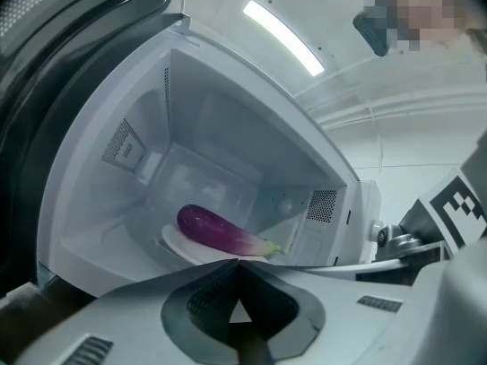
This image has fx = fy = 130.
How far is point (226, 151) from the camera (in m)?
0.29
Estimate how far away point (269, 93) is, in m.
0.12
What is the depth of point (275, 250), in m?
0.20
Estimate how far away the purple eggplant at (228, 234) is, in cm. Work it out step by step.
Physical span ≈ 3.6 cm
Opposite edges: (221, 250), (234, 225)
Span in pixels = √((234 - 221)² + (250 - 225)²) = 28 px
Distance = focal length · physical span / span in pixels = 130 · 3.6 / 28 = 16.7 cm
